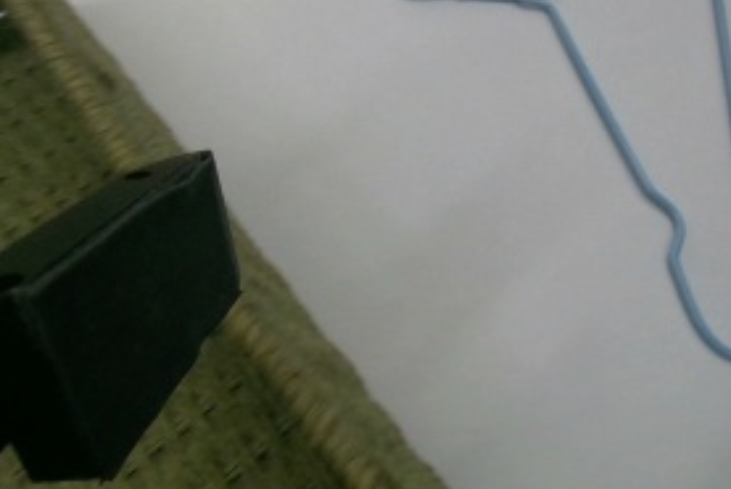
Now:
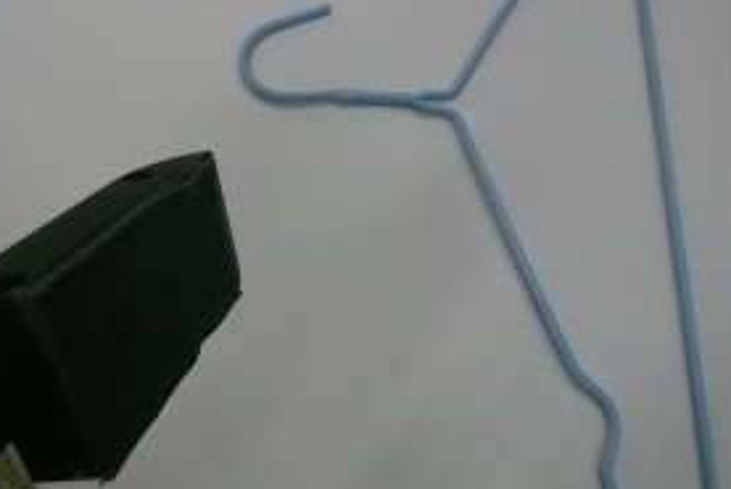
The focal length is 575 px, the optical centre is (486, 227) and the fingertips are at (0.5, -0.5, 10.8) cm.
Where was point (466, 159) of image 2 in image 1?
[560, 41]
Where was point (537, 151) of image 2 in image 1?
[618, 36]
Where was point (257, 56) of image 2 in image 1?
out of view
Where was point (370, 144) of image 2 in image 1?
[483, 27]
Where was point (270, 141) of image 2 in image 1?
[405, 23]
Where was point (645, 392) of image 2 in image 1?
[705, 207]
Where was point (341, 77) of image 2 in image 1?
out of view
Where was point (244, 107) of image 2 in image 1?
out of view
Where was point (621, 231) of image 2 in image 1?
[687, 94]
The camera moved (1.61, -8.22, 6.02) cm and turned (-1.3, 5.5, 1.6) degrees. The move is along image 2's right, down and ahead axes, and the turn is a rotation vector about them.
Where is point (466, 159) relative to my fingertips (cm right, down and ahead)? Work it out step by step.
Match in image 1: (560, 41)
Lens distortion: small
Without the rotation = (560, 41) rotated by (1.3, -5.5, -1.6) degrees = (499, 27)
Disparity in y = 27 - 159 = -132 px
Pixels from centre = 27 - 227 = -200 px
Depth = (focal length · move down - pixels from centre · move ahead) / disparity = (575 · (-8.22) - (-200) · 6.02) / (-132) = (-4726.5 - (-1204)) / (-132) = -3522.5 / (-132) = 26.7 cm
Right of the camera = (x - centre x) · depth / focal length = (466 - 486) · 26.7 / 575 = -0.9 cm
Down from the camera = (y - centre y) · depth / focal length = (159 - 227) · 26.7 / 575 = -3.2 cm
Offset = (right, down, depth) - fingertips = (-0.9, -3.2, 26.7) - (0.5, -0.5, 10.8) = (-1.4, -2.7, 15.9) cm
If I closed now, would that point be between the fingertips? no
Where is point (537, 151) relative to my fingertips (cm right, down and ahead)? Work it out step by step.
Match in image 1: (618, 36)
Lens distortion: small
Without the rotation = (618, 36) rotated by (1.3, -5.5, -1.6) degrees = (556, 22)
Disparity in y = 22 - 151 = -129 px
Pixels from centre = 22 - 227 = -205 px
Depth = (focal length · move down - pixels from centre · move ahead) / disparity = (575 · (-8.22) - (-205) · 6.02) / (-129) = (-4726.5 - (-1234.1)) / (-129) = -3492.4 / (-129) = 27.1 cm
Right of the camera = (x - centre x) · depth / focal length = (537 - 486) · 27.1 / 575 = 2.4 cm
Down from the camera = (y - centre y) · depth / focal length = (151 - 227) · 27.1 / 575 = -3.6 cm
Offset = (right, down, depth) - fingertips = (2.4, -3.6, 27.1) - (0.5, -0.5, 10.8) = (1.9, -3.1, 16.3) cm
If I closed now, would that point be between the fingertips? no
